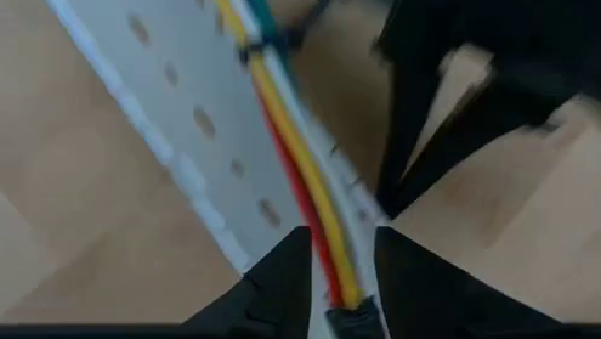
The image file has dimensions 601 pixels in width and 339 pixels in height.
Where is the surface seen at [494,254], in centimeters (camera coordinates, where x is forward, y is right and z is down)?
(19.2, 9.8, 4.3)

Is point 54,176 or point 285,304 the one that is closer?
point 285,304

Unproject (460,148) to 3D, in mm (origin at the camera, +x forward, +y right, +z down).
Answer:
(150, 62, -8)

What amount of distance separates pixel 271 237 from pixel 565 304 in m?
0.16

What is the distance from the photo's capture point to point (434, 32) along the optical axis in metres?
0.14

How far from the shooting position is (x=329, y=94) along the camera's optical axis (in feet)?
0.61

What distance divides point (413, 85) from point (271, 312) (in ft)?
0.37

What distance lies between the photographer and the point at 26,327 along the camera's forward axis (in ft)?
0.12

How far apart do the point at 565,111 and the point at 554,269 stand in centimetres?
9.2

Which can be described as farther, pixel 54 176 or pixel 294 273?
pixel 54 176

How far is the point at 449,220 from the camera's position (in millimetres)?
190

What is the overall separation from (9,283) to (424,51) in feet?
0.58

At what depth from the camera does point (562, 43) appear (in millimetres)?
118

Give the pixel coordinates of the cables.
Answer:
(299, 165)

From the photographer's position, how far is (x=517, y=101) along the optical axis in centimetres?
13.2

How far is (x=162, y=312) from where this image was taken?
6.02 inches

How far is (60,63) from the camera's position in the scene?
0.17 m

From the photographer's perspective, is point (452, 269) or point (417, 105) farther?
point (417, 105)
